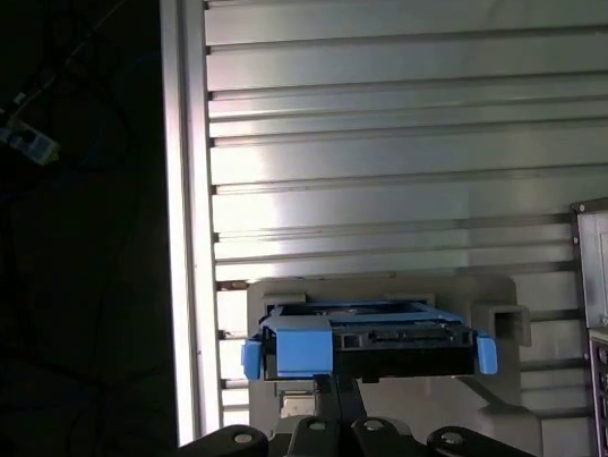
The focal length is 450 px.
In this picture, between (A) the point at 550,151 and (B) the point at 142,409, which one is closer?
(A) the point at 550,151

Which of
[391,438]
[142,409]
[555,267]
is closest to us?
[391,438]

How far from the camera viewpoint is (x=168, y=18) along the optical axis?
0.375 m

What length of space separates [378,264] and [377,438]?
0.268 meters

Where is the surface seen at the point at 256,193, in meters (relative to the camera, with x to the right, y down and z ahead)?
(-0.039, -0.029, 0.371)

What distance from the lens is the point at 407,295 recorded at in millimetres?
351

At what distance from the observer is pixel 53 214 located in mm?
1196

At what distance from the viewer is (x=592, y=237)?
355 mm

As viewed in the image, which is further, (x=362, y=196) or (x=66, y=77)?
(x=66, y=77)

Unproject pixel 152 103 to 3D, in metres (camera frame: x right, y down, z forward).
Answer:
(-0.415, -0.340, 1.218)

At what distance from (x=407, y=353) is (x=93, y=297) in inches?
45.52

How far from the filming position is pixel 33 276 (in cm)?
118.6

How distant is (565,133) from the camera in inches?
14.67

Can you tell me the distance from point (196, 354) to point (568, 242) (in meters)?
0.322

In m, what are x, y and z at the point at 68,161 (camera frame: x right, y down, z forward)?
(-0.638, -0.181, 1.205)

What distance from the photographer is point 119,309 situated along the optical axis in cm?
118.6

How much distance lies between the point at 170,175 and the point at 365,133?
0.166m

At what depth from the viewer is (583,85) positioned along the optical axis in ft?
1.229

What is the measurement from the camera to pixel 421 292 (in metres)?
0.362

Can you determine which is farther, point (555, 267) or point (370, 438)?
point (555, 267)

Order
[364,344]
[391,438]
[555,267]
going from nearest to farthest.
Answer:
[391,438], [364,344], [555,267]

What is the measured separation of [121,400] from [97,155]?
65.6 cm

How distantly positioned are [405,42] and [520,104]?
11.0 centimetres
